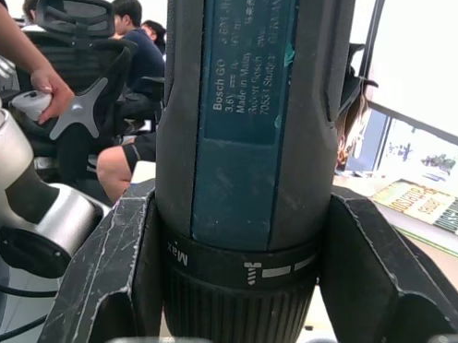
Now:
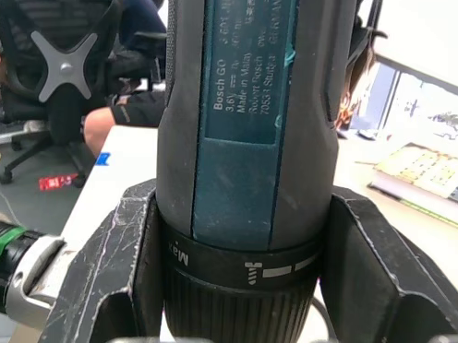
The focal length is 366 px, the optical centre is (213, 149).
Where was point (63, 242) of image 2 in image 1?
hidden
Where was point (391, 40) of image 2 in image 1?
[383, 89]
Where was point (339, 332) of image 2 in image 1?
on the gripper
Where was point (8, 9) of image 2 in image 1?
hidden
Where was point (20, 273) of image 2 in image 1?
hidden
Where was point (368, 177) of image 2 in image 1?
hidden
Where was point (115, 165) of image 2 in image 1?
hidden
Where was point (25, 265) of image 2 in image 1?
hidden
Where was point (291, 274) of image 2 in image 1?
on the gripper
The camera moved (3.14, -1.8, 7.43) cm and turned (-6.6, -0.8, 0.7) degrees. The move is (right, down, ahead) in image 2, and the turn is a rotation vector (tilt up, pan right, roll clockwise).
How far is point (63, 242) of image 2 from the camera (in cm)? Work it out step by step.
Same point in image 1: hidden, so can't triangulate
Depth ≈ 25.0 cm
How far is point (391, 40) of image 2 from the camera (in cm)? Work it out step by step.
Same point in image 1: (383, 89)
Lens distortion: small
Corrected for the turn = (383, 89) rotated by (6.6, 0.8, -0.7) degrees = (393, 42)
Disparity in x = 393 - 391 = 2 px, too small to triangulate
Depth ≈ 121.7 cm
